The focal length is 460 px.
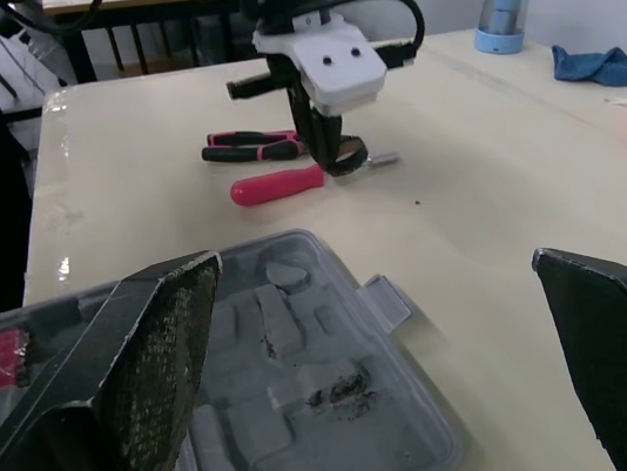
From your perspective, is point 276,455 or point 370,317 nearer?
point 276,455

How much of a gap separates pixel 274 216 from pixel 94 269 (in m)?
0.145

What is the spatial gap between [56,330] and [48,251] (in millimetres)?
107

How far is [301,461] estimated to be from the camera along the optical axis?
0.220 meters

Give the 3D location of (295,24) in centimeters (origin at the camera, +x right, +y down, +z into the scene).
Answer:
(-1.2, -14.1, 30.3)

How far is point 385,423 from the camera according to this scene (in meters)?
0.232

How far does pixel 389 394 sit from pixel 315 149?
202 millimetres

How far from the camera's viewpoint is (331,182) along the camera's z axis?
1.396 ft

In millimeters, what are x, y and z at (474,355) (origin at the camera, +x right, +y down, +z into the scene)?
(94, 70, 262)

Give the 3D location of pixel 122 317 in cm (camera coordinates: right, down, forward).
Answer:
(-2.7, 1.2, 6.6)

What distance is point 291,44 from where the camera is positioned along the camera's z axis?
295 mm

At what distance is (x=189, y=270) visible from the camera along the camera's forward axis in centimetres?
8.3

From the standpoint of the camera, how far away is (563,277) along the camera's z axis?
3.48 inches

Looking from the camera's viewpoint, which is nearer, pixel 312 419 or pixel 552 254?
pixel 552 254

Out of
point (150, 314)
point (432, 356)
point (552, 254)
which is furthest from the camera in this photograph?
point (432, 356)

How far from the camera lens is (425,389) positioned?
0.231 meters

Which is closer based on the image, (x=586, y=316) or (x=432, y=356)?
(x=586, y=316)

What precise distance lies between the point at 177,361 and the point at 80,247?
1.129ft

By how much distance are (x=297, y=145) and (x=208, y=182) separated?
97 mm

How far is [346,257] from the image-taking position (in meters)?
0.341

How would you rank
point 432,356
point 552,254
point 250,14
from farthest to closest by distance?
point 250,14 > point 432,356 > point 552,254

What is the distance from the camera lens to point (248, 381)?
25.6cm

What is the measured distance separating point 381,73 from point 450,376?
0.598 ft
